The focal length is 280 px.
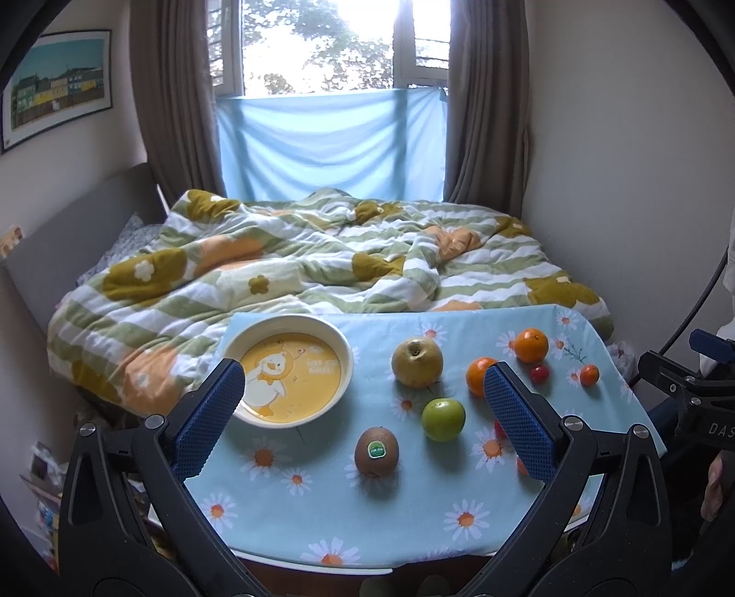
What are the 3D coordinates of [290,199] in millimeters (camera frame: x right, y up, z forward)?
(-447, 484, 1593)

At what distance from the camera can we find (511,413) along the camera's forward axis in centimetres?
8.6

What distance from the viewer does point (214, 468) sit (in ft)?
0.852

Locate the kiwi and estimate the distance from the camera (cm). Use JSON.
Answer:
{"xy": [376, 451], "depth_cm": 26.5}

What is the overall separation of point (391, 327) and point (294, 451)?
0.256 m

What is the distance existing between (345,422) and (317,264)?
0.613 metres

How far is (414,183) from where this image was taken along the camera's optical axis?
1583 mm

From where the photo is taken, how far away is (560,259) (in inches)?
41.17

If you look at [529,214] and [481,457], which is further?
[529,214]

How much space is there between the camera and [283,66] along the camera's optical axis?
117.1 centimetres

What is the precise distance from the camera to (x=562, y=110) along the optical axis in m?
0.841

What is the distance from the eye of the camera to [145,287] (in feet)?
2.410

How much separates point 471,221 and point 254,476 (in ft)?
3.990

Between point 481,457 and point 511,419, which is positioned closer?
point 511,419

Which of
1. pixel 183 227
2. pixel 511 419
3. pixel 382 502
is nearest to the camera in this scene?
pixel 511 419

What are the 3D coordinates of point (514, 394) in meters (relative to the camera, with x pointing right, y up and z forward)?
(0.054, -0.041, 0.086)

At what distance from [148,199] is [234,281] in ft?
3.361

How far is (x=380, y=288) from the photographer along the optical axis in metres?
0.739
